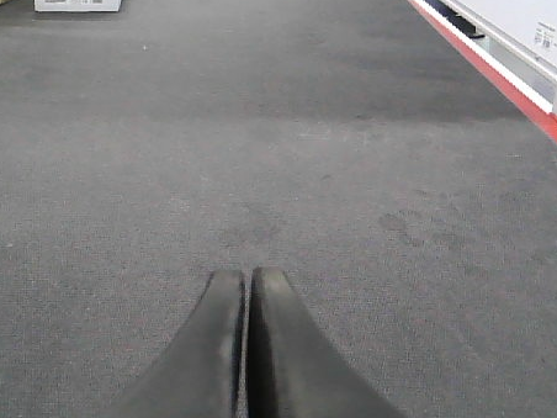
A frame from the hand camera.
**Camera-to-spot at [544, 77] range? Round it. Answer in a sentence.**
The range from the camera to the spot at [544, 77] is 0.73 m.

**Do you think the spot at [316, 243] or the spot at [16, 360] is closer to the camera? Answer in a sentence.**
Of the spot at [316, 243] and the spot at [16, 360], the one in front from the camera's view is the spot at [16, 360].

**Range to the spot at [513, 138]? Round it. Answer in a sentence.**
The estimated depth of the spot at [513, 138] from the camera is 0.62 m.

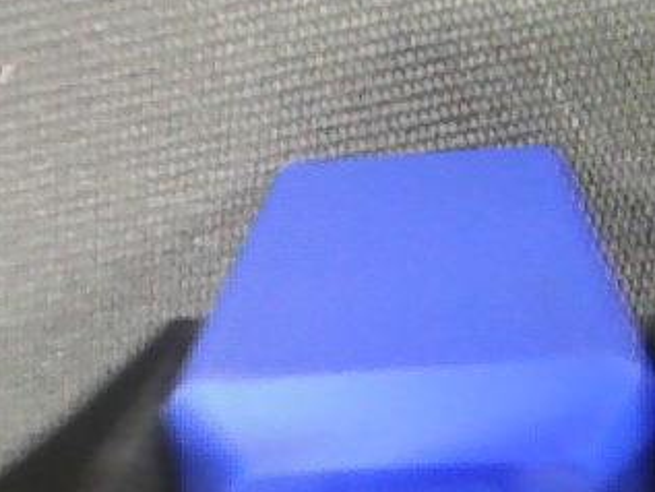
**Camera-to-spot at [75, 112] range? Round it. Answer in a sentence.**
The range from the camera to the spot at [75, 112] is 0.17 m.

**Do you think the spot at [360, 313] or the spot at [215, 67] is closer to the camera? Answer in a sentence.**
Of the spot at [360, 313] and the spot at [215, 67], the one in front from the camera's view is the spot at [360, 313].

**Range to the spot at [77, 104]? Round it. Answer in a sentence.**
The estimated depth of the spot at [77, 104] from the camera is 0.17 m.

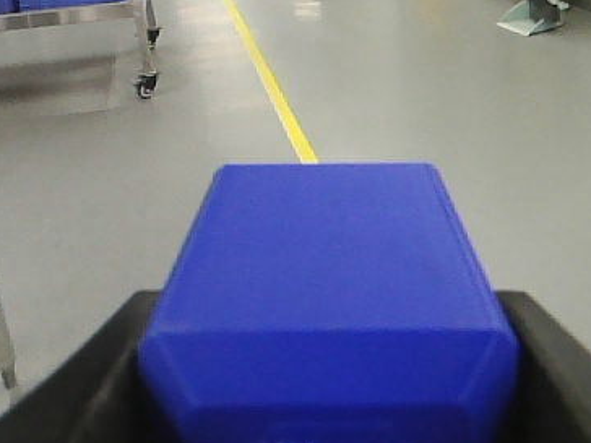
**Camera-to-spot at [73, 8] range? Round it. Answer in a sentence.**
The range from the camera to the spot at [73, 8] is 3.08 m.

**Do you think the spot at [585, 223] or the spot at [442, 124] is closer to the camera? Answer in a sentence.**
Of the spot at [585, 223] and the spot at [442, 124], the one in front from the camera's view is the spot at [585, 223].

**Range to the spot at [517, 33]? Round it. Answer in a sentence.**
The estimated depth of the spot at [517, 33] from the camera is 3.58 m.

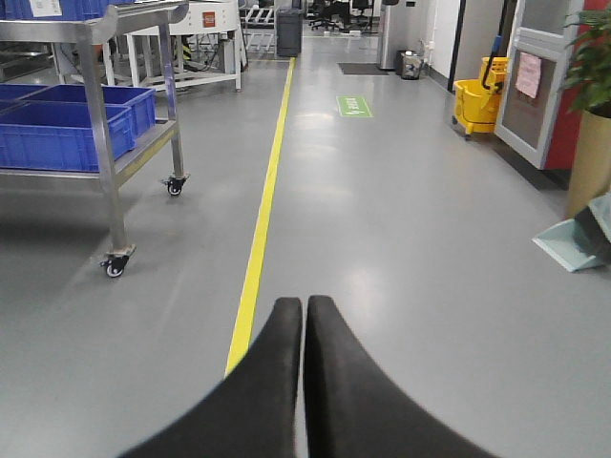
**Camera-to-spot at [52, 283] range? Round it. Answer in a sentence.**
The range from the camera to the spot at [52, 283] is 1.71 m.

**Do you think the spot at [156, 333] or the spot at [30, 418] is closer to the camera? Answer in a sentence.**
Of the spot at [156, 333] and the spot at [30, 418], the one in front from the camera's view is the spot at [30, 418].

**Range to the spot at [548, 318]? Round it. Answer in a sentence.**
The estimated depth of the spot at [548, 318] from the camera is 1.63 m.

